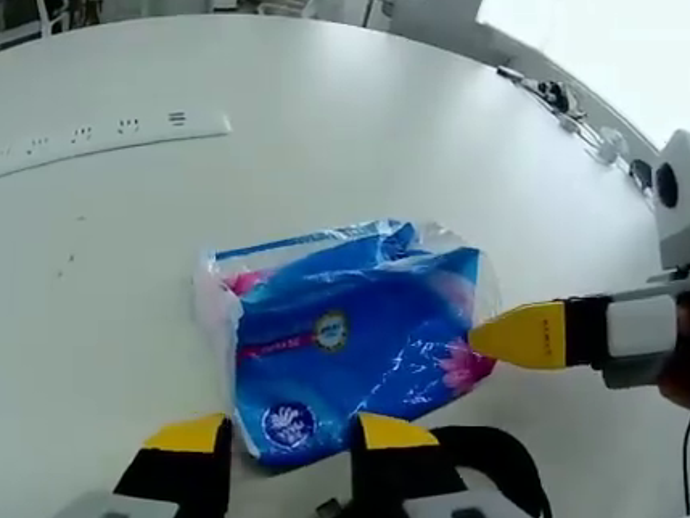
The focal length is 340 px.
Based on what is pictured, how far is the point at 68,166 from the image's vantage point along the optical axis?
178 mm

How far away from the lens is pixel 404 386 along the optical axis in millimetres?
144

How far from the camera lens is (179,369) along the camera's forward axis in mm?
124

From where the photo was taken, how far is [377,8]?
89.34 inches

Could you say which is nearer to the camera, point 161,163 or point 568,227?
point 161,163

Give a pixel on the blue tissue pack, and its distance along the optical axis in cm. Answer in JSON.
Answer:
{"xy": [348, 332], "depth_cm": 14.6}

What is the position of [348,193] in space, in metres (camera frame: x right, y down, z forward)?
(0.003, -0.045, 0.233)

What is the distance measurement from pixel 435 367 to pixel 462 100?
0.505m

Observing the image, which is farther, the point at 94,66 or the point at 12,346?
the point at 94,66

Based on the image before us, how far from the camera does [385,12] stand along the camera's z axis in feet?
7.092

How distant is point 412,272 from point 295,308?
0.205 ft

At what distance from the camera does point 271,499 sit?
10.2 cm

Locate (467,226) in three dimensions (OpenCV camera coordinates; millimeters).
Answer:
(96, -26, 252)

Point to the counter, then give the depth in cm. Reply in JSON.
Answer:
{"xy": [87, 256], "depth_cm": 14.1}

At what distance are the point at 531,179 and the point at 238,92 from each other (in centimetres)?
35.4

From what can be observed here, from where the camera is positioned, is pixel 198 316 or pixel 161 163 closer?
pixel 198 316

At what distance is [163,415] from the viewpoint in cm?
10.9

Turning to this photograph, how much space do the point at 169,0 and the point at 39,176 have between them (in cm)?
127.6

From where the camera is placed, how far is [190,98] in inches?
10.81
